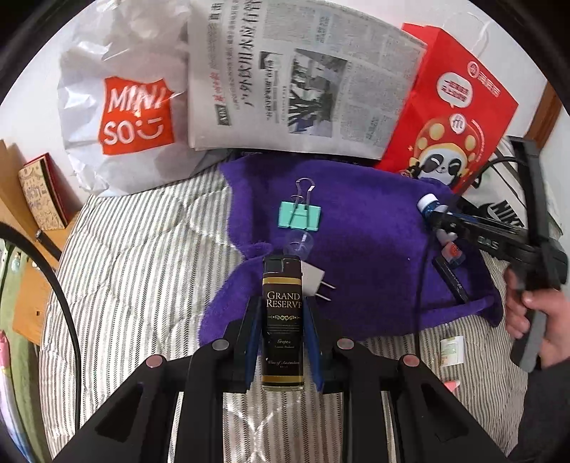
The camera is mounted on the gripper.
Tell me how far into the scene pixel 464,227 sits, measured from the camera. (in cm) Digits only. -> 15.4
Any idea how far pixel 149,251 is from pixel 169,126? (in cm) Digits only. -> 12.7
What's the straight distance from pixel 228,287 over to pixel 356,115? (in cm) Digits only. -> 24.4
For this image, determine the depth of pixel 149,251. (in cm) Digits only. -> 19.9
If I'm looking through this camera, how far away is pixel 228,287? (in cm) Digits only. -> 15.3
